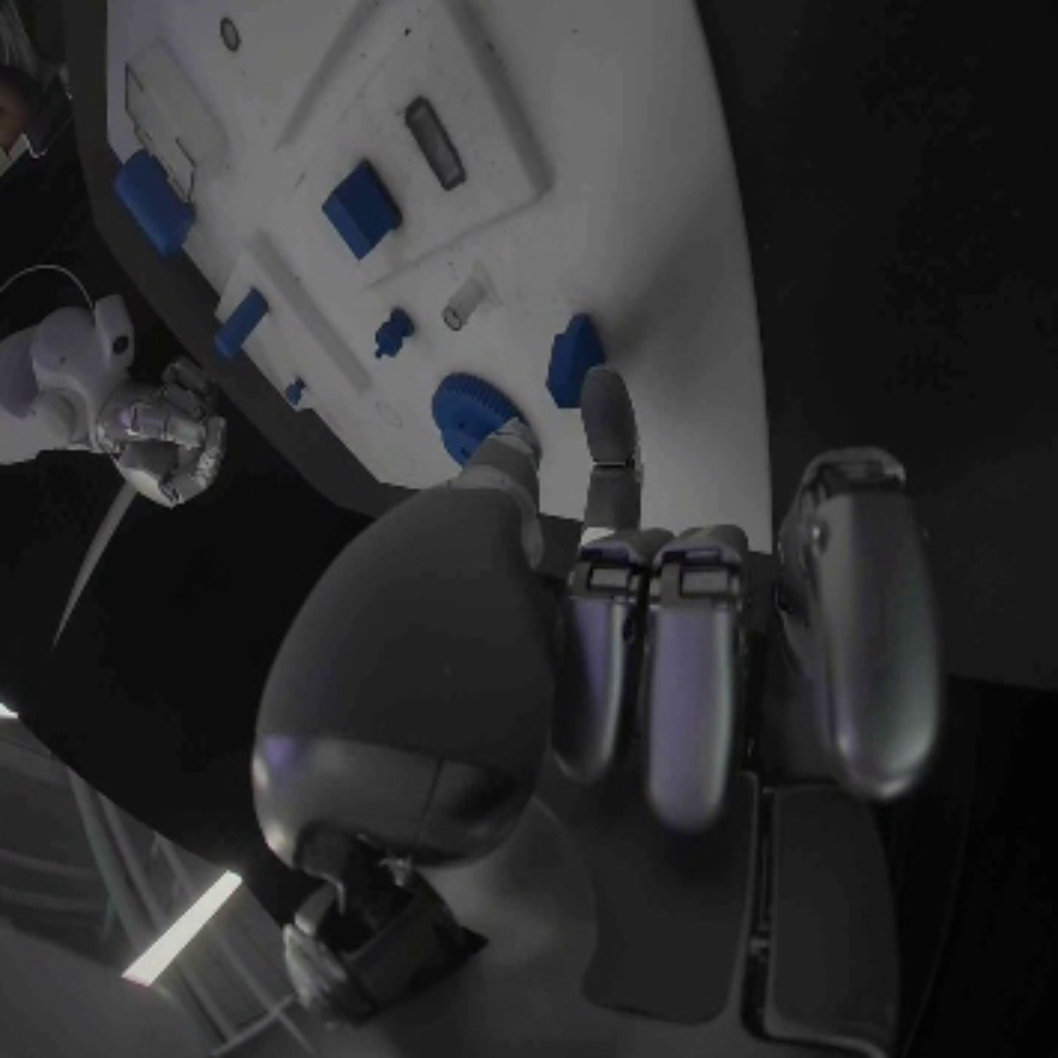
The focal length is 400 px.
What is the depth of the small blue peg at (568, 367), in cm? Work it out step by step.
Physical size ≈ 2.8 cm
Edges: (551, 399), (595, 321)
Size in pixels = √((595 − 551)² + (399 − 321)²) = 90 px
Distance from the camera = focal length × physical size / size in pixels = 400 × 2.8 / 90 = 12.4 cm
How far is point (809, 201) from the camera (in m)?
0.078
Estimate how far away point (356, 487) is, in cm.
48.5
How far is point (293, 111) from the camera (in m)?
0.104
